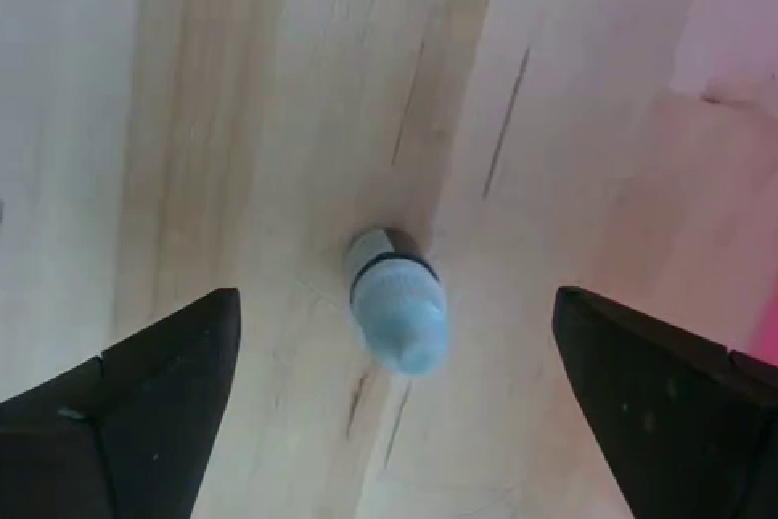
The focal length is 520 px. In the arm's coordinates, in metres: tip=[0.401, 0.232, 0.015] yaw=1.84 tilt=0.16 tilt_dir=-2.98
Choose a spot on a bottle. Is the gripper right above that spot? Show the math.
Bottle: at (397, 294)
Spot straight below the gripper: (412, 317)
Gap right in the picture ~ -0.004 m
Gap up in the picture ~ 0.009 m
Picture right, in the arm's axes = (cos(yaw), sin(yaw)) = (cos(1.84), sin(1.84)) = (-0.266, 0.964)
Picture up, in the arm's axes = (-sin(yaw), cos(yaw)) = (-0.964, -0.266)
Move = gap right * picture right + gap up * picture up = -0.004 * (-0.266, 0.964) + 0.009 * (-0.964, -0.266) = (-0.008, -0.006) m
New position = tip + move = (0.401, 0.232) + (-0.008, -0.006) = (0.393, 0.226) m
Length of the move = sqrt((-0.008)**2 + (-0.006)**2) = 0.010 m
Lined up (within 0.02 m)? 0.010 < 0.02, so yes
